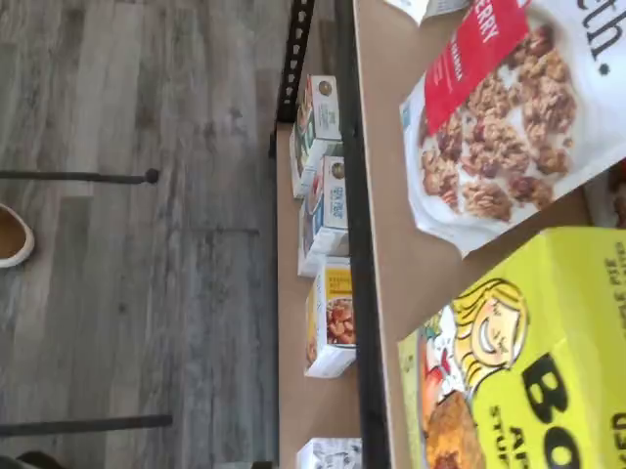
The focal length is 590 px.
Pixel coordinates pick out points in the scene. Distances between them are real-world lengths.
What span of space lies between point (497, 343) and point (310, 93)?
2.622 ft

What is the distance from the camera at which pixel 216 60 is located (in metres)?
1.338

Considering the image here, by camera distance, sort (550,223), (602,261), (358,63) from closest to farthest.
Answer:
(602,261) < (550,223) < (358,63)

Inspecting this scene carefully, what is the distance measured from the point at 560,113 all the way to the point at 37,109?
118.8 cm

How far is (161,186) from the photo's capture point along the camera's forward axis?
117.6 centimetres

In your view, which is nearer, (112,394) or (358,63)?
(358,63)

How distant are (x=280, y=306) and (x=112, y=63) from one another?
0.680 metres

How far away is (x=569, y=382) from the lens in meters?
0.188

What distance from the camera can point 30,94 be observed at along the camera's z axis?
122.3cm

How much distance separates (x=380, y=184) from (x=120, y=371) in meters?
0.779

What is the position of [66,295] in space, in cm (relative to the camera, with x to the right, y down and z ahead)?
(-45.4, 9.0, 105.5)

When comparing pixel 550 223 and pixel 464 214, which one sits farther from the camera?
pixel 550 223

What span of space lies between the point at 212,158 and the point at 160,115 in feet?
0.492

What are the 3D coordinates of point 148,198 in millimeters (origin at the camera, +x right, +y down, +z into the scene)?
(-340, -91, 1160)

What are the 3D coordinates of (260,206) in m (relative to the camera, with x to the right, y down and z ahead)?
(-0.123, -0.078, 1.192)

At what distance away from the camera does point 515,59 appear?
11.15 inches

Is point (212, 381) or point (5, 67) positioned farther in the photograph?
point (5, 67)

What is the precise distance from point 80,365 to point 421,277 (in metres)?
0.820

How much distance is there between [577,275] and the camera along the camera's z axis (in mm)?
197

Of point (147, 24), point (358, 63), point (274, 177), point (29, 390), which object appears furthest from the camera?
point (147, 24)

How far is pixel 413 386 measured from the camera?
30.8cm

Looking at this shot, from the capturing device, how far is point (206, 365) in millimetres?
1039

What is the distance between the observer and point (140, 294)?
3.526 ft
